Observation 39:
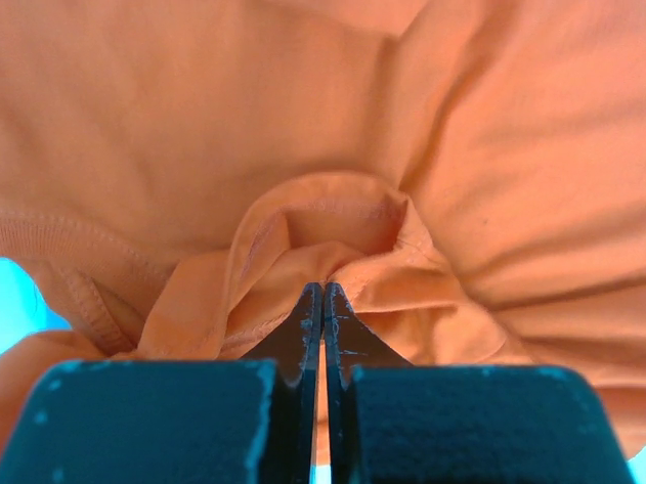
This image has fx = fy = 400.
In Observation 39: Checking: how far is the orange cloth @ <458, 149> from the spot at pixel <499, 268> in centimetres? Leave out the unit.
5.9
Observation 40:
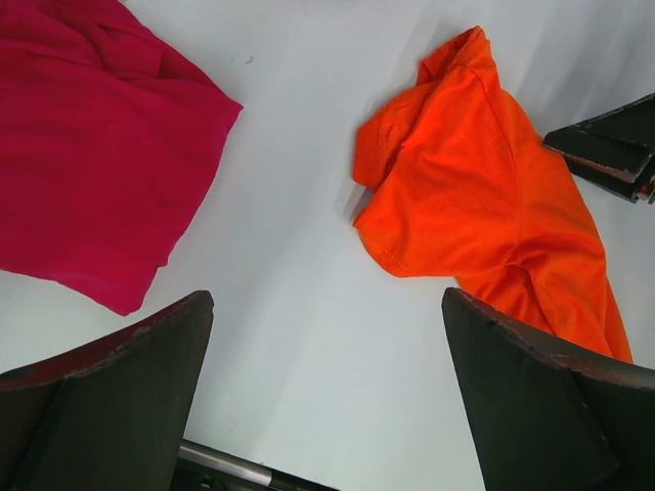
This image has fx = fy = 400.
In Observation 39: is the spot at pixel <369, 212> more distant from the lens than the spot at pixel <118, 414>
Yes
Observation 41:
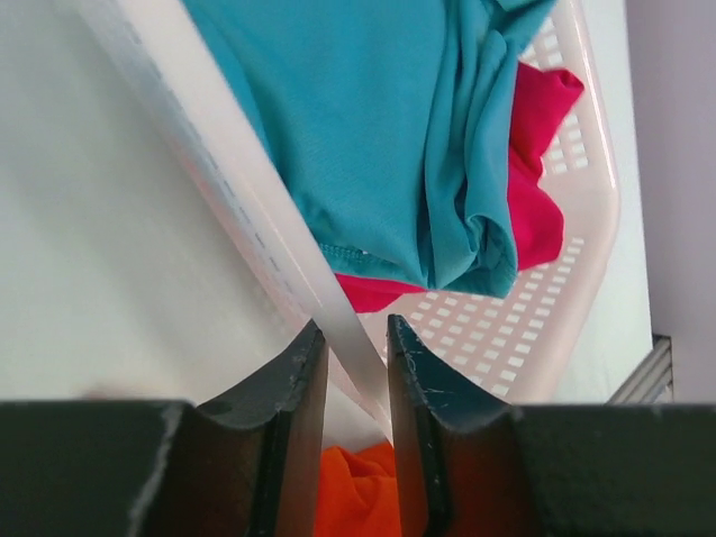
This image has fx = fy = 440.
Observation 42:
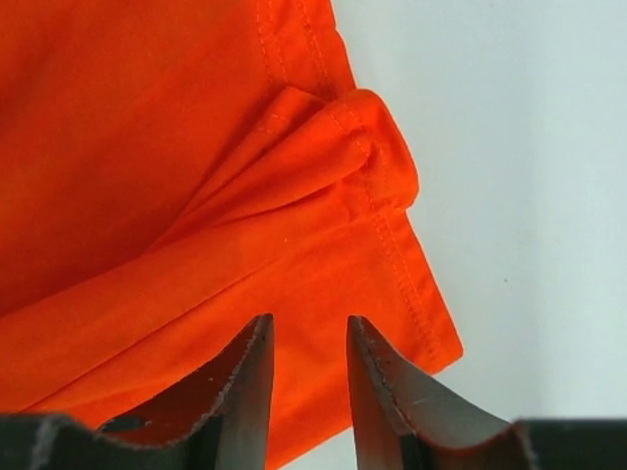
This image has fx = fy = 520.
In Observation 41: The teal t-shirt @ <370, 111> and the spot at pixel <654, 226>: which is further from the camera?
spot at pixel <654, 226>
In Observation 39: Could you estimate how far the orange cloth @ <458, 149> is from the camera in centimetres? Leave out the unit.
15.5
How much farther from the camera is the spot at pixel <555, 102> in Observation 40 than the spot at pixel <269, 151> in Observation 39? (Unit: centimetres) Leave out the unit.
24.5
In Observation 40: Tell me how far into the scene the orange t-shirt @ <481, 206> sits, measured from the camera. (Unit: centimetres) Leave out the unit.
35.8
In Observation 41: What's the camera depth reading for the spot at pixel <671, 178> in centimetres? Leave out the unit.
56.7
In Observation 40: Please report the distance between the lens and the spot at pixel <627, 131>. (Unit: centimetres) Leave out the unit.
31.2
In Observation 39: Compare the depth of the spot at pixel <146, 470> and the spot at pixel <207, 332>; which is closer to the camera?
spot at pixel <146, 470>
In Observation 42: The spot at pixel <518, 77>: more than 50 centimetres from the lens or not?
No
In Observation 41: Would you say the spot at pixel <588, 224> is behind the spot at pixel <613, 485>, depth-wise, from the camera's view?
Yes
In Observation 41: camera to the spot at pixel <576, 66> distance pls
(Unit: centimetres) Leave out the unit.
24.8
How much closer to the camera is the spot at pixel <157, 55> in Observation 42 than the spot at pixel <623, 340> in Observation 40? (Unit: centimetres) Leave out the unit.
23.9
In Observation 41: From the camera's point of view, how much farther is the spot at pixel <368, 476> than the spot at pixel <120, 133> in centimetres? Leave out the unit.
5.4
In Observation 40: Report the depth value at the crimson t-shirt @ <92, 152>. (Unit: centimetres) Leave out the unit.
28.5
